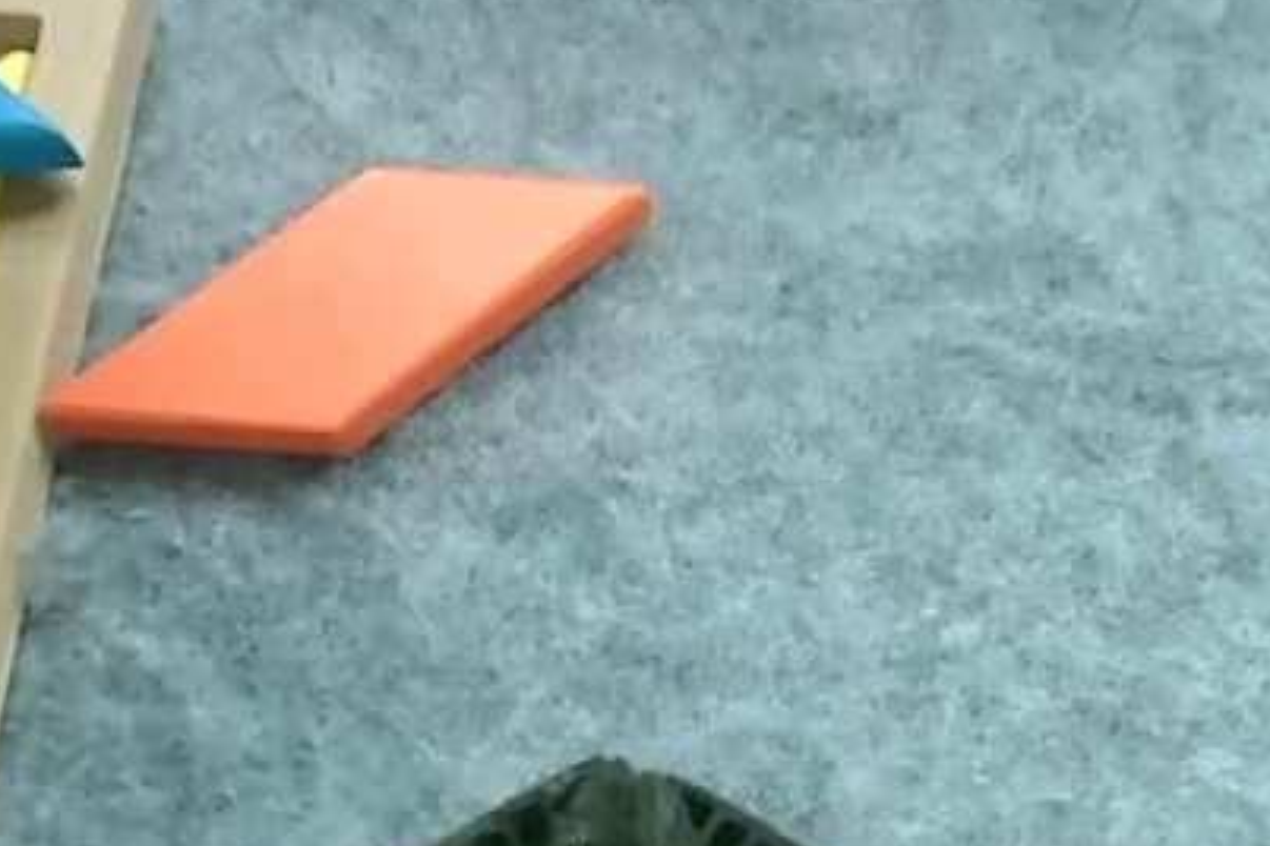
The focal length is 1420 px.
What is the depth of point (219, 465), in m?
0.171
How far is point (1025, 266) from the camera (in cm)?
18.4
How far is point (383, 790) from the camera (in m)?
0.161
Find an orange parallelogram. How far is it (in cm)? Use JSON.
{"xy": [345, 307], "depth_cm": 16.8}
